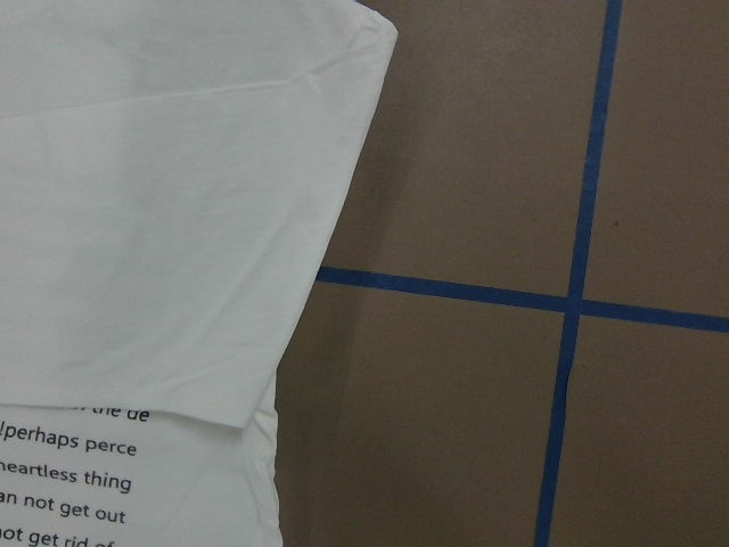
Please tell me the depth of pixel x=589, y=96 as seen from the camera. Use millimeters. approx. 343 millimeters
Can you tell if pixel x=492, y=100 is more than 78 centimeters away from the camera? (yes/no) no
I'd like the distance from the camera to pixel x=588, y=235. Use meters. approx. 0.343 meters
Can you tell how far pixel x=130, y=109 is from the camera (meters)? approx. 0.327 meters
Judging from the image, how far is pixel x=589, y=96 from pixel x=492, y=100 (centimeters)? approx. 6.4 centimeters
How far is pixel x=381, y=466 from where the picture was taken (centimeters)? approx. 33.7 centimeters
